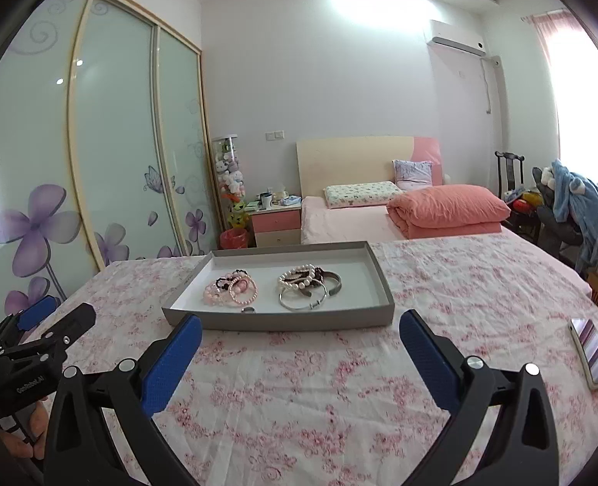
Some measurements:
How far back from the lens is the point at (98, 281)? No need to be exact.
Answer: It's roughly 471mm from the lens.
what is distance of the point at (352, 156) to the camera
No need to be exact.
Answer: Looks like 2133mm.
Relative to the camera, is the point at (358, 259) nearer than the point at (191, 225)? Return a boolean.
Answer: true
